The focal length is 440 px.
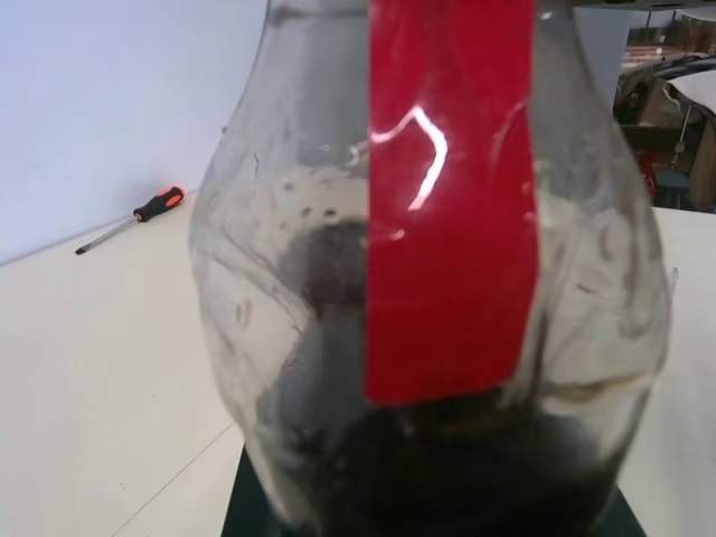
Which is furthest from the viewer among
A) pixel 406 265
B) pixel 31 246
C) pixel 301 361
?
pixel 31 246

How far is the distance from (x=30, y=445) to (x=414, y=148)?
0.309 meters

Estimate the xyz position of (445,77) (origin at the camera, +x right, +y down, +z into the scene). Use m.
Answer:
(0.017, -0.038, 0.086)

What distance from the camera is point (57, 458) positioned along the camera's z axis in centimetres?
26.1

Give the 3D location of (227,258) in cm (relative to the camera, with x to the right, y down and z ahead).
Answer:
(-5.0, -0.5, 17.1)

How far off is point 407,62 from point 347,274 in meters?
0.056

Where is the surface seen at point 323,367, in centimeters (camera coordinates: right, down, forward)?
(-0.8, 2.4, 10.8)

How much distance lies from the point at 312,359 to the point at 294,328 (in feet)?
0.068

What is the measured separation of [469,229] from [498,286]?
0.043 ft

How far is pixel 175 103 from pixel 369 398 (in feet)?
2.202

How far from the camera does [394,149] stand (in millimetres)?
88

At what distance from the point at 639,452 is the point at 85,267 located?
0.525 m

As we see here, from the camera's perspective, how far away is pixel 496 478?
0.085 meters

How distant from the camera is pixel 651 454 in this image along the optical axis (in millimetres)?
239

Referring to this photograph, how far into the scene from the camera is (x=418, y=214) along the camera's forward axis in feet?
0.281

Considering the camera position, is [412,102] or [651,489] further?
[651,489]

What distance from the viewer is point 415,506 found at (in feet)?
0.279

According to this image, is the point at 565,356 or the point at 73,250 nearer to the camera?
the point at 565,356

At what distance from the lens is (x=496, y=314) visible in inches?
3.56

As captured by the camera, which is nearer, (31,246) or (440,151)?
(440,151)

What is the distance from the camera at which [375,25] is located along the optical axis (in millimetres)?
88

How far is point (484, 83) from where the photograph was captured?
87 millimetres

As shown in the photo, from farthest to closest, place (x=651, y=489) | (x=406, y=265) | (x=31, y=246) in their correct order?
(x=31, y=246) > (x=651, y=489) > (x=406, y=265)
